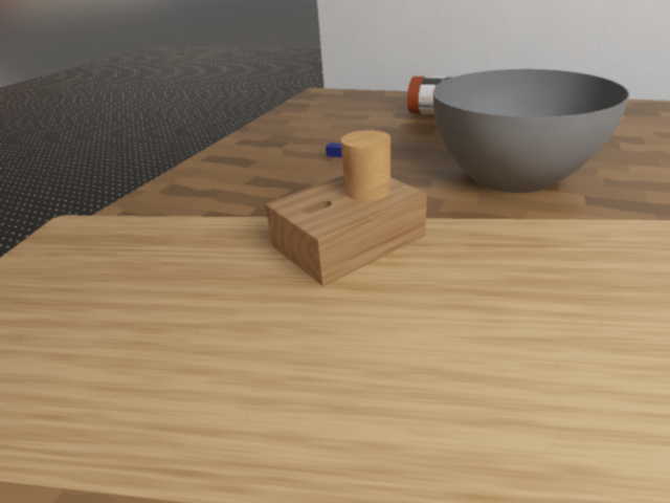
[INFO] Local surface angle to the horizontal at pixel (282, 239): 90°
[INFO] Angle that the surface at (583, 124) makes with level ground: 87°
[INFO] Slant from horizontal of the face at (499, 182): 48°
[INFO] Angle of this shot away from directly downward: 57°
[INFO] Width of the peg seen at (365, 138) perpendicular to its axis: 3.4cm
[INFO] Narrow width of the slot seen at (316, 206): 1.1cm
